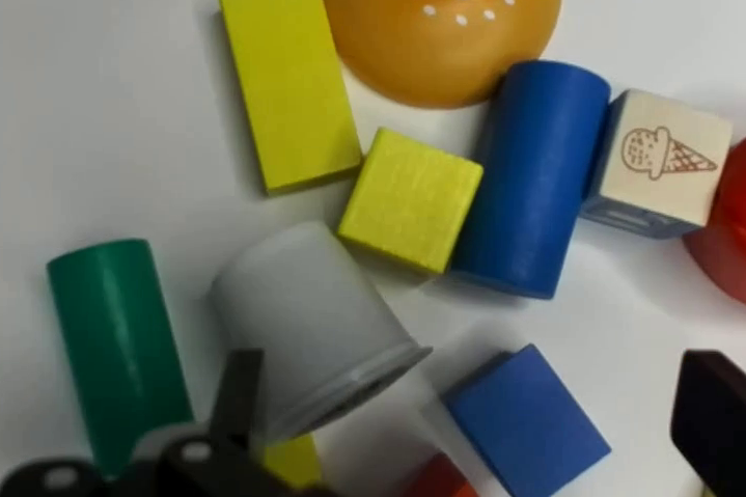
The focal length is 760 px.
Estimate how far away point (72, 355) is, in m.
0.20
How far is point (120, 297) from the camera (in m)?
0.20
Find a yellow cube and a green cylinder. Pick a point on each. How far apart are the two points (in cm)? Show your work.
Yellow cube: pixel (411, 201), depth: about 21.2 cm
Green cylinder: pixel (116, 347), depth: about 19.8 cm
Gap in the image plane: about 8.8 cm
Depth gap = 21.2 - 19.8 = 1.4 cm
Straight-line distance = sqrt(gap in the image plane^2 + depth gap^2) = sqrt(8.8^2 + 1.4^2) = 8.9 cm
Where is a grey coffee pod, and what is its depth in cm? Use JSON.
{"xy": [308, 314], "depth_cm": 18.5}
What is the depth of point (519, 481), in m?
0.21
